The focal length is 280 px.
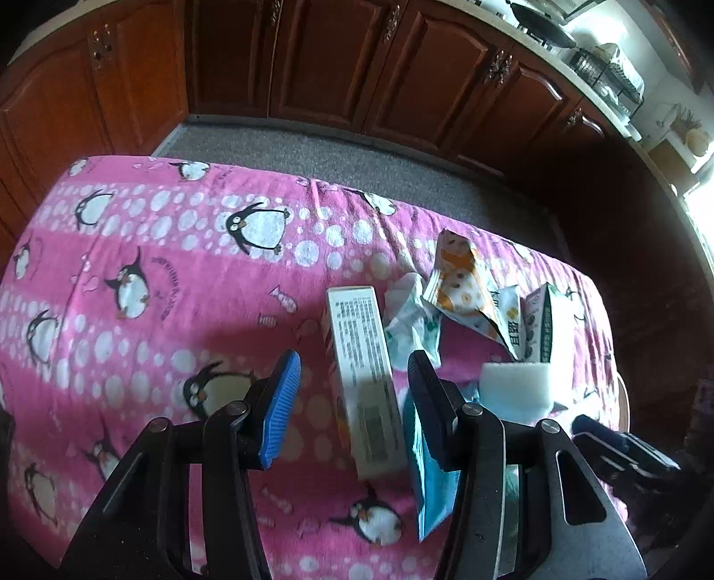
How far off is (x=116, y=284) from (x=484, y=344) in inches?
12.28

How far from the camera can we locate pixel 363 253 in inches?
8.86

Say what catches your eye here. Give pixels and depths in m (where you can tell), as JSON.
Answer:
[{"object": "orange snack bag", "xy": [460, 286], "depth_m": 0.167}, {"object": "white sponge block", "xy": [518, 386], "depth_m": 0.159}, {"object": "bin", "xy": [623, 402]}, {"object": "long white carton", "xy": [364, 379], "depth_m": 0.133}, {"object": "pink penguin cloth", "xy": [147, 250], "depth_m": 0.176}, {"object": "blue pouch", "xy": [431, 482], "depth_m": 0.100}]

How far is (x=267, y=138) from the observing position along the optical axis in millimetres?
987

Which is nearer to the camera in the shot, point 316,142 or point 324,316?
point 324,316

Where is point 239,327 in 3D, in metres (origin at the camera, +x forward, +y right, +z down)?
(0.176, -0.078, 0.024)

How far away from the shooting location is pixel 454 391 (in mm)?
88

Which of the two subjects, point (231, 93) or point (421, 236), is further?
point (231, 93)

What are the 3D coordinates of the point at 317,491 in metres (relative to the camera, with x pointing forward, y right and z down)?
(0.143, -0.023, 0.128)

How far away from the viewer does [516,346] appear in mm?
207

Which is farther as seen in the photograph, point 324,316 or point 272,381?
point 324,316

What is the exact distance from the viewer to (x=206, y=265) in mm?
187

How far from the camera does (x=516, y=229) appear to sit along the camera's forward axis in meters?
1.158

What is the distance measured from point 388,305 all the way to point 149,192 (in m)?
0.241

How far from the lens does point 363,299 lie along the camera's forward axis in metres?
0.151

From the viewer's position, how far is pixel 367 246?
229 millimetres

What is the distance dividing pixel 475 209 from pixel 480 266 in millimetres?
1119

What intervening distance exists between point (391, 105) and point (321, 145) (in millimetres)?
340
